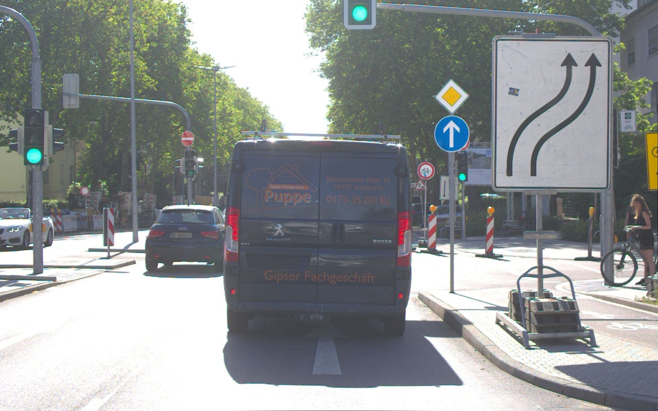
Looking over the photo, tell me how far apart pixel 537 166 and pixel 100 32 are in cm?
6049

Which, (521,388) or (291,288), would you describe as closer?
(521,388)

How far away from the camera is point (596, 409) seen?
8636 millimetres

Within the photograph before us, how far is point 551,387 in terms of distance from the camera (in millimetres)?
9330

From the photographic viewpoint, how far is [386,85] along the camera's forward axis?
64.6m

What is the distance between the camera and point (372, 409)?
835 centimetres

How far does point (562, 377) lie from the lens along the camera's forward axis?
31.5ft

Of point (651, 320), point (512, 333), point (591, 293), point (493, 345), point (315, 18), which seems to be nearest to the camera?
point (493, 345)

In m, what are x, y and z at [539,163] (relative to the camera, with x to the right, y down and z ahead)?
(2.21, -0.39, 12.20)

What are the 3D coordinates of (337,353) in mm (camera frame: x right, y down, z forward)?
(104, 1509, 11704)

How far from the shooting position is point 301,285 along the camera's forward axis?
12.3 m

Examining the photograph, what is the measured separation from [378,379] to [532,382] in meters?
1.28

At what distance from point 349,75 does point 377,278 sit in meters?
52.0

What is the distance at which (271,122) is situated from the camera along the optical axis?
1259 centimetres

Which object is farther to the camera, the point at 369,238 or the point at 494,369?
the point at 369,238

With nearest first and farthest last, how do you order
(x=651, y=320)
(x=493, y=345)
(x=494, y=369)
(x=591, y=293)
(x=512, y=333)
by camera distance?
(x=494, y=369) < (x=493, y=345) < (x=512, y=333) < (x=651, y=320) < (x=591, y=293)

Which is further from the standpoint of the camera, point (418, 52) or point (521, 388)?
point (418, 52)

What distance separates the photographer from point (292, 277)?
12.2 m

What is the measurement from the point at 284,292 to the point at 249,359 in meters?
1.20

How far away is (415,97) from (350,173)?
52647 millimetres

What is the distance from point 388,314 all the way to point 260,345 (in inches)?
55.1

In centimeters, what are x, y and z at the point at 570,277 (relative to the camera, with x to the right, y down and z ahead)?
(552, 171, 2657)

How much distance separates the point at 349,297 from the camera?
40.1 ft
